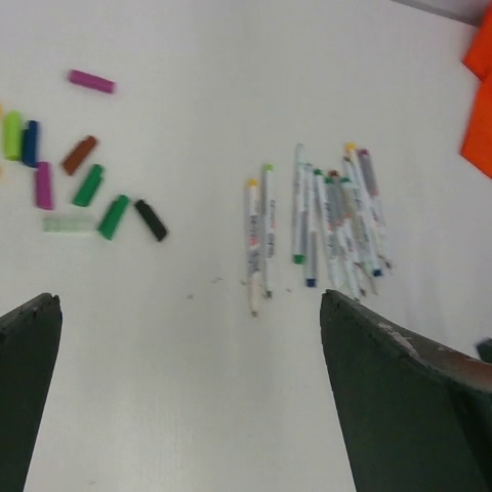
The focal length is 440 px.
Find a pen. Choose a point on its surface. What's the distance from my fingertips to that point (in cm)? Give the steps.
Where the fingertips would meet: at (190, 303), depth ≈ 14.9 cm
Pen: at (253, 255), depth ≈ 42.3 cm
Forward = object depth − fingertip depth = 42.3 − 14.9 = 27.4 cm
Right of the fingertips ≈ 5.7 cm
Down from the fingertips ≈ -1.1 cm
Straight-line distance = √(forward² + right² + down²) = √(27.4² + 5.7² + (-1.1)²) = 28.0 cm
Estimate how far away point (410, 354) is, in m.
0.091
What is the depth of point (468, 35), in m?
0.615
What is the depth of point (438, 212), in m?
0.513
